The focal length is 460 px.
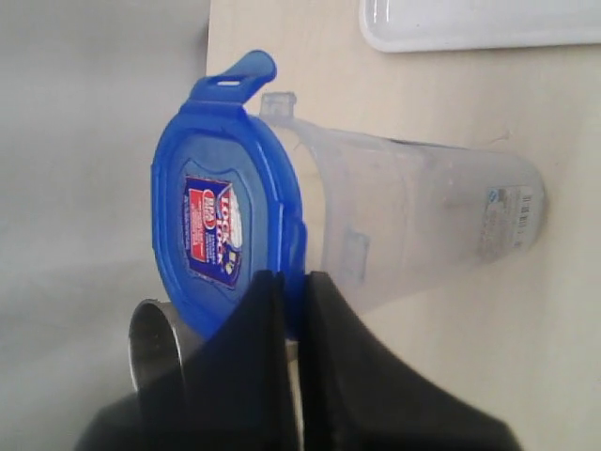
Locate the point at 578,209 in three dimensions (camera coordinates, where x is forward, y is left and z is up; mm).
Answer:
(231, -139, -2)

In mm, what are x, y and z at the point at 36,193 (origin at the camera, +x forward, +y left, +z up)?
(420, 236, 10)

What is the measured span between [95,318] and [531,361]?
1.324 ft

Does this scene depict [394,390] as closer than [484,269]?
Yes

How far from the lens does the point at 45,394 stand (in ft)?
1.499

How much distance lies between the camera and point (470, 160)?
209 mm

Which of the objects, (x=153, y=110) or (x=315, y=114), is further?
(x=153, y=110)

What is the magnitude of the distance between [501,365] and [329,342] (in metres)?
0.223

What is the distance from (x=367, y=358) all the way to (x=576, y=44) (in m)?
0.223

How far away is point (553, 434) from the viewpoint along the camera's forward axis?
245 millimetres

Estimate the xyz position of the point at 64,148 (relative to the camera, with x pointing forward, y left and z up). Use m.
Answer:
(0.429, 0.215, 0.051)

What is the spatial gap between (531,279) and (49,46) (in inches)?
16.37

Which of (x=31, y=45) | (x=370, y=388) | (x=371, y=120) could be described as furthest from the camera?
(x=31, y=45)

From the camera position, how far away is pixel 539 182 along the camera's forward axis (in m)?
0.242

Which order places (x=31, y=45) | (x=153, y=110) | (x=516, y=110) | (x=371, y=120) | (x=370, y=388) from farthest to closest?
(x=153, y=110) → (x=31, y=45) → (x=371, y=120) → (x=516, y=110) → (x=370, y=388)

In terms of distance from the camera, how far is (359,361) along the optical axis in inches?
2.96

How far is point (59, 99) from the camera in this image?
419 millimetres

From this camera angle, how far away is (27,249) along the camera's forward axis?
42.3cm

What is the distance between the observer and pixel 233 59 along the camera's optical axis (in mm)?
459

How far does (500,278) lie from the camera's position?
26.3cm

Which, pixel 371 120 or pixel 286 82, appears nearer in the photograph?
pixel 371 120

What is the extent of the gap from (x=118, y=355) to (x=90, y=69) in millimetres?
296
